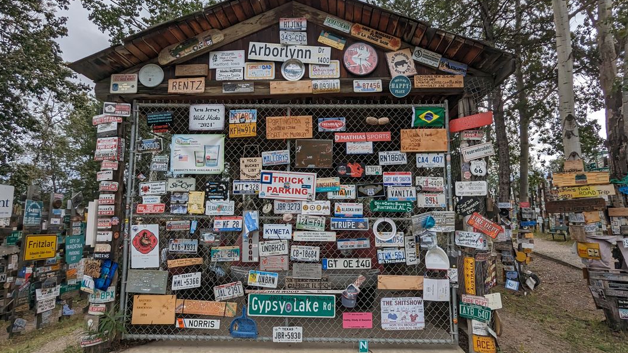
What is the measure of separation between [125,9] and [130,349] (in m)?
11.8

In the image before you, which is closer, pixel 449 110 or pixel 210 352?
pixel 210 352

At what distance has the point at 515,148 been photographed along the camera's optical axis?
68.1 ft

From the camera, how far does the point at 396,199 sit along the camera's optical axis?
3770 millimetres

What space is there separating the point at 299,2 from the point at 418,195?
2999 mm

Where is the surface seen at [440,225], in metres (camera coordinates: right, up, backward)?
(1.55, -0.60, -3.61)

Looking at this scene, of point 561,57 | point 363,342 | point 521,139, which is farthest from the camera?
point 521,139

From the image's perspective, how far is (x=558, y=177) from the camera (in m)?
4.69

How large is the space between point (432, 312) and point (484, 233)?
64.8 inches

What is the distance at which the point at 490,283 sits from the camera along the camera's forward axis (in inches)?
143

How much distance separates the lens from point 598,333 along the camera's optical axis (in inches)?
175

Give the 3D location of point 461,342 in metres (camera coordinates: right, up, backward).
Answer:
(1.92, -2.15, -3.84)

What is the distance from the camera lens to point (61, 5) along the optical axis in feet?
36.2

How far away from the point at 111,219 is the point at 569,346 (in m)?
6.38

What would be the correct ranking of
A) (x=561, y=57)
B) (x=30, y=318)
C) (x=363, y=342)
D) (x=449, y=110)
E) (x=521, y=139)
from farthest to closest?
1. (x=521, y=139)
2. (x=30, y=318)
3. (x=561, y=57)
4. (x=449, y=110)
5. (x=363, y=342)

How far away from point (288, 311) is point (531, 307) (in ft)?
17.3

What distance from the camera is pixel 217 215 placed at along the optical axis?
12.5 feet

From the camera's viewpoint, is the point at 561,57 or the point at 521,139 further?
the point at 521,139

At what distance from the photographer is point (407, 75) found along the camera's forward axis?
3852 mm

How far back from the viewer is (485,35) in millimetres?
7824

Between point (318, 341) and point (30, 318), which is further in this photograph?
point (30, 318)

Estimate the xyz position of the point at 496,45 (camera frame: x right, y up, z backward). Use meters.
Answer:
(5.49, 3.95, -8.82)

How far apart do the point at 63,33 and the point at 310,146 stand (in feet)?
41.4
